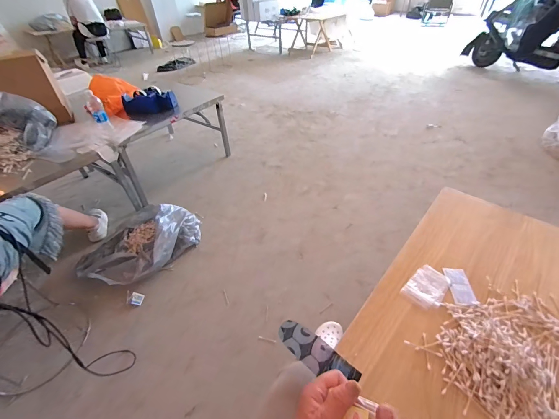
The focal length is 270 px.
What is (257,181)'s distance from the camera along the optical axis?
181.4cm

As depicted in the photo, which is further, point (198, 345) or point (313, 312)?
point (313, 312)

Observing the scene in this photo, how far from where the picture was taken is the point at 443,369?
0.514 metres

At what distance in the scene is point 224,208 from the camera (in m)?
1.653

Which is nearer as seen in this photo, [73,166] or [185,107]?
[73,166]

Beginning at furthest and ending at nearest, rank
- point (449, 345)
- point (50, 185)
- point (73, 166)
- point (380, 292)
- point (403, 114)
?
point (403, 114) → point (50, 185) → point (73, 166) → point (380, 292) → point (449, 345)

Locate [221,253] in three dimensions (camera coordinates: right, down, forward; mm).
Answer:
(-292, 222, 1361)

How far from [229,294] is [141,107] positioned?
1.256m

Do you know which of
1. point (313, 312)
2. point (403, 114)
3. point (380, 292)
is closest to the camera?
point (380, 292)

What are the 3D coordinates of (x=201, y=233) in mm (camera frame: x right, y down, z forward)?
(-423, 129, 1463)

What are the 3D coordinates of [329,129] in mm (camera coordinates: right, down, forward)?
(433, -687, 2301)

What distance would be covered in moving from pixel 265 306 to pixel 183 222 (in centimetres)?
61.7

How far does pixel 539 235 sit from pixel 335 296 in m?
0.718

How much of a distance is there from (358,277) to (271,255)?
16.94 inches

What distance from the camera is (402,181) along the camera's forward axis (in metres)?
1.769

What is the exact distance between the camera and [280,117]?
2510 millimetres

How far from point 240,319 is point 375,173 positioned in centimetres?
126.2

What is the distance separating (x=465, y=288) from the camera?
25.06 inches

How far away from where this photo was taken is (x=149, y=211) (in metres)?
1.432

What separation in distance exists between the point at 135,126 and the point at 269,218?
2.859 feet

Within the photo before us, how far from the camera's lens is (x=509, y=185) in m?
1.687

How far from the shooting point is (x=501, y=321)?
1.873ft

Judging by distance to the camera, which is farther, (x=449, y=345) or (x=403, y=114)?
(x=403, y=114)
